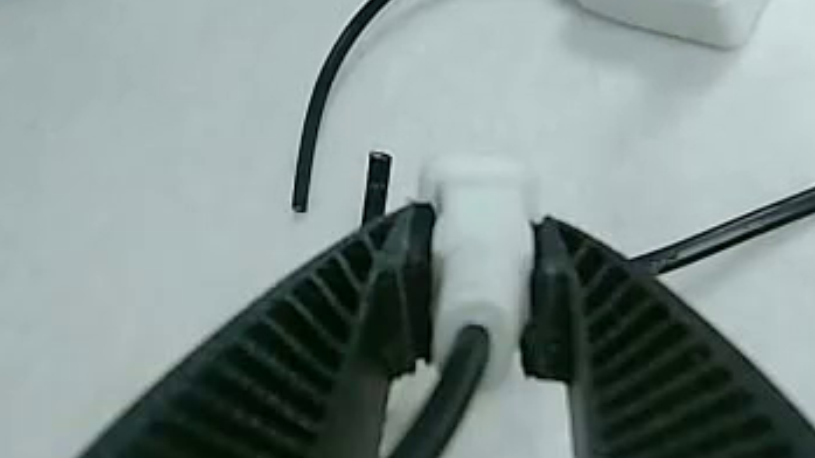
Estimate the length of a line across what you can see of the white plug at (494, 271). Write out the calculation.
Actual span ≈ 1.2 cm
Opposite edges: (435, 271), (531, 271)
Apparent span = 531 - 435 = 96 px
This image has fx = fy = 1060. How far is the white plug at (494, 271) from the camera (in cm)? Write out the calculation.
Distance from the camera = focal length × actual span / apparent span = 1060 × 1.2 / 96 = 13.2 cm
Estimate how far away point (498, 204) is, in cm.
14.1
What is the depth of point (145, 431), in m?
0.094
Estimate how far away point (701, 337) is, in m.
0.107
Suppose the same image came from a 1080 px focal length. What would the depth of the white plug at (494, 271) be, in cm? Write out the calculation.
Distance from the camera = focal length × actual span / apparent span = 1080 × 1.2 / 96 = 13.5 cm
